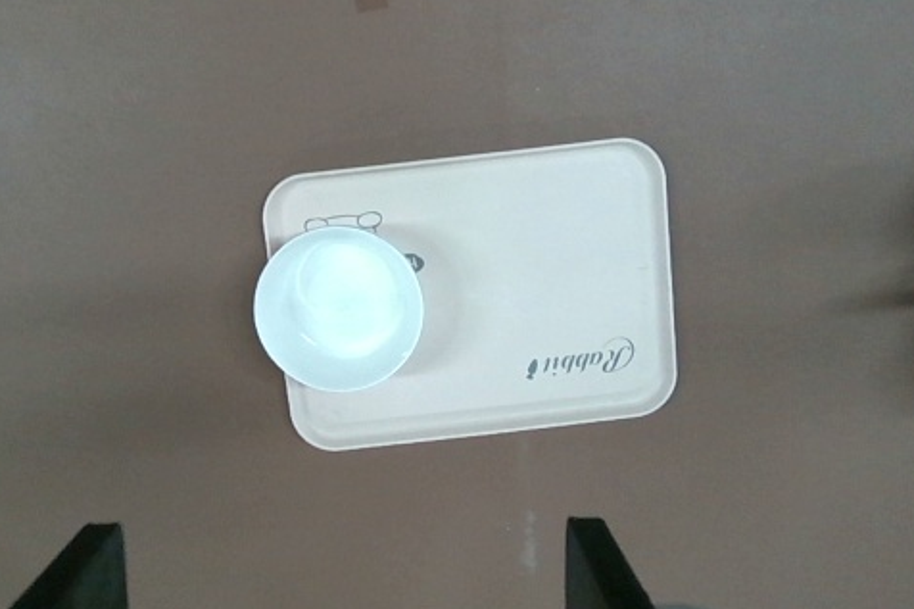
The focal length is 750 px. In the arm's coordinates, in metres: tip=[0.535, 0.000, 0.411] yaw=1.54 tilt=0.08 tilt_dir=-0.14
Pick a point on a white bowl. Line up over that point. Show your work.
White bowl: at (336, 300)
Spot straight below the gripper: (385, 253)
Error right in the picture: about -0.039 m
Error up in the picture: about -0.040 m
Picture right, in the arm's axes = (cos(yaw), sin(yaw)) = (cos(1.54), sin(1.54)) = (0.031, 1.000)
Picture up, in the arm's axes = (-sin(yaw), cos(yaw)) = (-1.000, 0.031)
Move = error right * picture right + error up * picture up = -0.039 * (0.031, 1.000) + (-0.040) * (-1.000, 0.031) = (0.039, -0.040) m
Target = tip + move = (0.535, 0.000) + (0.039, -0.040) = (0.574, -0.040) m
Distance to move = sqrt(0.039^2 + (-0.040)^2) = 0.056 m
Lined up to begin with (within 0.02 m)? 0.056 >= 0.02, so no
